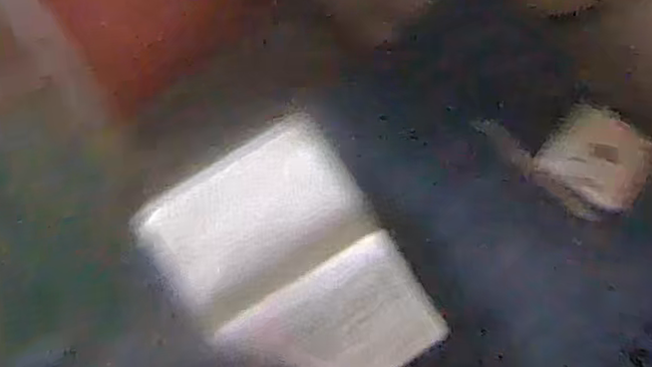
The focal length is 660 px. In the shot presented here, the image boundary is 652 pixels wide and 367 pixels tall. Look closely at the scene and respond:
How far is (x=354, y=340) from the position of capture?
0.67m

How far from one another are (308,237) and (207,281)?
113 mm

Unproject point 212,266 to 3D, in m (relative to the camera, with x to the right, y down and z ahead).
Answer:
(-0.117, 0.086, 0.673)

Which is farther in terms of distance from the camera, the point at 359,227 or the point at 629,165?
the point at 629,165

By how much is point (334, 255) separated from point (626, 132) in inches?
14.74

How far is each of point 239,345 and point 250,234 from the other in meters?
0.11

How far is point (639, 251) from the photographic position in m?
0.77

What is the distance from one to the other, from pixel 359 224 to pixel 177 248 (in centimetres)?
19.0

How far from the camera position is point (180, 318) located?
668 millimetres

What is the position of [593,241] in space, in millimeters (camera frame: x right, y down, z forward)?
(310, 68, 777)

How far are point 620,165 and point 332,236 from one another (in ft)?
1.16

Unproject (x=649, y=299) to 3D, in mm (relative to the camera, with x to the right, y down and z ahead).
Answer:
(371, 134, 770)

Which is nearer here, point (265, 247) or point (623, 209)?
point (265, 247)

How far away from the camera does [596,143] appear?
2.530 ft

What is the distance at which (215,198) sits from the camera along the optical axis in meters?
0.68

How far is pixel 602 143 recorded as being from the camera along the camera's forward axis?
76.8 cm

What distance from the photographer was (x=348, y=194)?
69.5 centimetres

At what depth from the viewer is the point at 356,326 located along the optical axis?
672 millimetres

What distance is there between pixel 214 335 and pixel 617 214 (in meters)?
0.48

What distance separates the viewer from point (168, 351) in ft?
2.19
